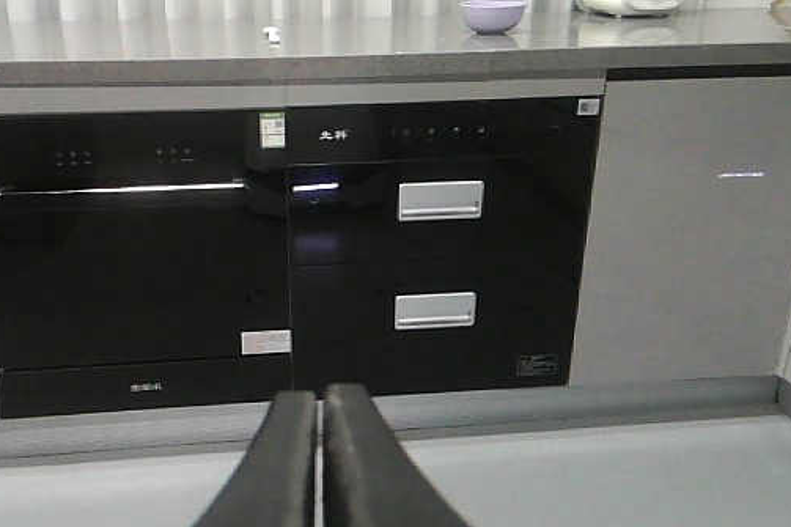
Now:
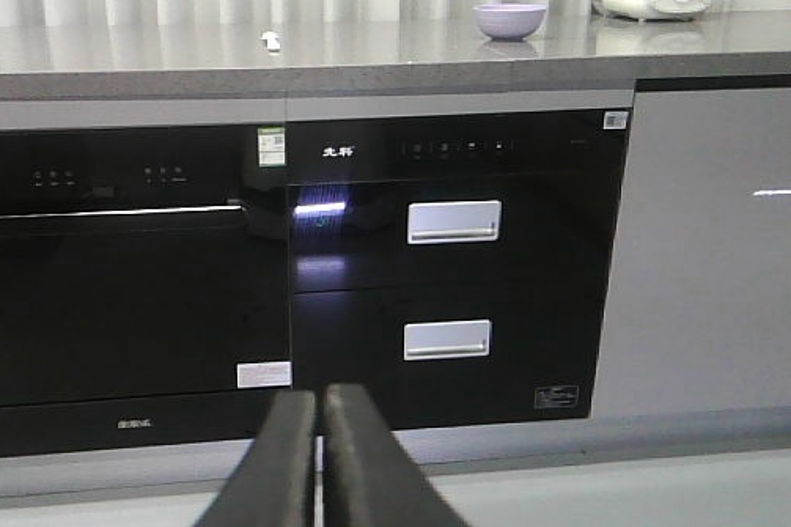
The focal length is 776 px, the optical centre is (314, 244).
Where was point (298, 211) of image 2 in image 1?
[296, 190]
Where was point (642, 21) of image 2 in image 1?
[619, 17]
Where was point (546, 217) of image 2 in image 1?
[525, 197]
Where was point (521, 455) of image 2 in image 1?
[504, 420]
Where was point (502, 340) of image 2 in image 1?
[486, 312]
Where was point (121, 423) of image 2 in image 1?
[134, 387]
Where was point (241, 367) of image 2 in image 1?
[245, 334]
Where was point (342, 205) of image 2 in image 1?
[336, 184]
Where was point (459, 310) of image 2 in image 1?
[446, 283]
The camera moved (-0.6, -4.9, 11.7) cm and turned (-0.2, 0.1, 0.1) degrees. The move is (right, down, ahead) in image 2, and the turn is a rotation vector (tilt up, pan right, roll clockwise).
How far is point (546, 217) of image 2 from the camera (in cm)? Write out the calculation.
In image 1: (525, 197)
Lens distortion: small
With the camera's turn undone = (525, 197) rotated by (0.2, -0.1, -0.1) degrees = (524, 194)
Disparity in y = 194 - 217 = -23 px
Pixels from centre = 194 - 244 = -50 px
Depth = (focal length · move down - pixels from centre · move ahead) / disparity = (776 · (-4.9) - (-50) · 11.7) / (-23) = (-3802.4 - (-585)) / (-23) = -3217.4 / (-23) = 139.9 cm
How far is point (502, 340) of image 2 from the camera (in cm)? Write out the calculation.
In image 1: (486, 312)
Lens distortion: small
With the camera's turn undone = (486, 312) rotated by (0.2, -0.1, -0.1) degrees = (485, 309)
Disparity in y = 309 - 340 = -31 px
Pixels from centre = 309 - 244 = 65 px
Depth = (focal length · move down - pixels from centre · move ahead) / disparity = (776 · (-4.9) - 65 · 11.7) / (-31) = (-3802.4 - 760.5) / (-31) = -4562.9 / (-31) = 147.2 cm
